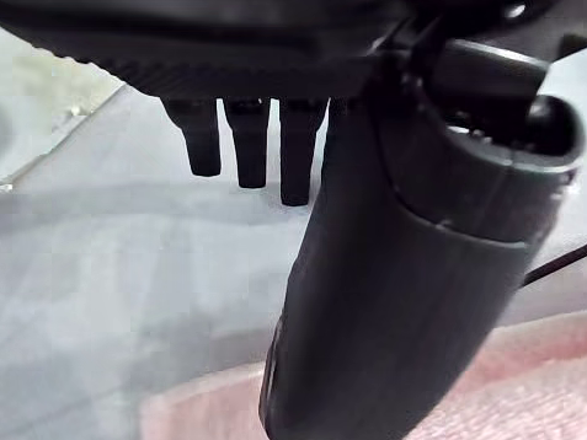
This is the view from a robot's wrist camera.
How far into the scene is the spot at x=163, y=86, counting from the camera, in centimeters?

about 7.0 cm

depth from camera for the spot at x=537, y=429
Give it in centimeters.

about 14.6 cm

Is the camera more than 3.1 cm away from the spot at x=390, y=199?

yes

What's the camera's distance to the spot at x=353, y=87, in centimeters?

about 6.3 cm

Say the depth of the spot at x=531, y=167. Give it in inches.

about 1.8 in

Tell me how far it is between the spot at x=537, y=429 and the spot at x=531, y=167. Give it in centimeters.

about 15.0 cm

